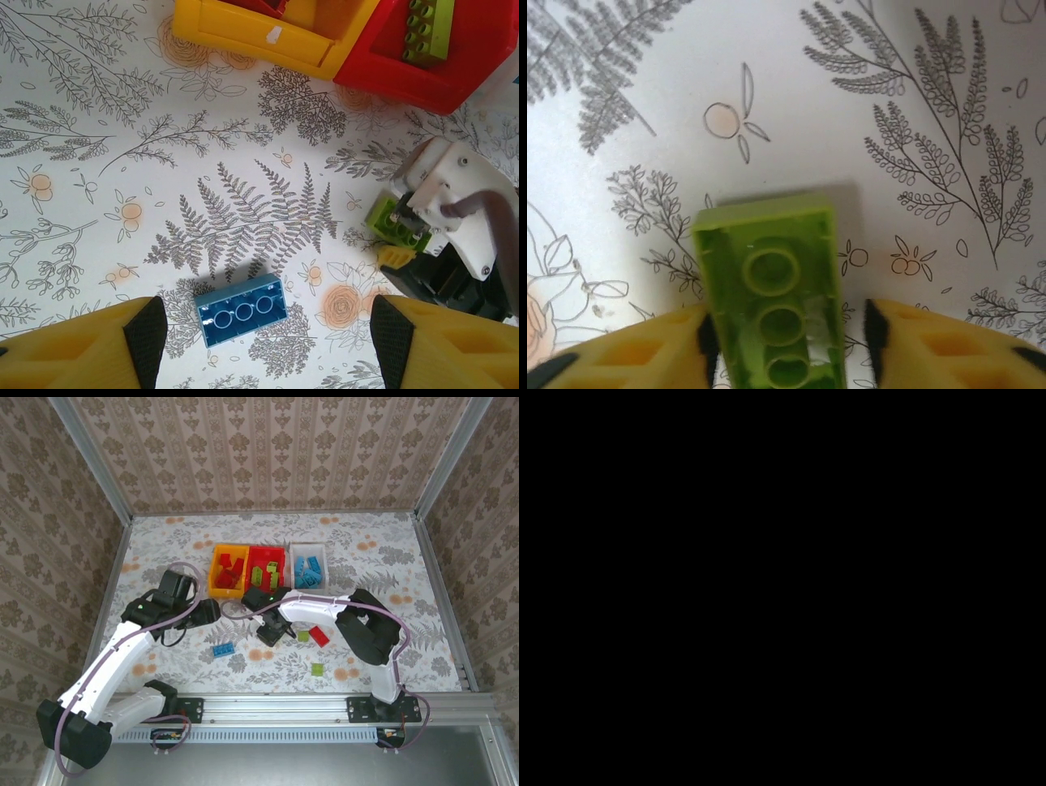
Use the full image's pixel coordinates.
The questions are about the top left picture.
What is the distance between the camera and the blue brick at x=240, y=311?
=> Approximately 23.0 cm
how wide is the blue brick at x=240, y=311, more than 6 cm? Yes or no?
=> No
How long is the blue brick at x=240, y=311 in actual size?
=> Approximately 6.4 cm
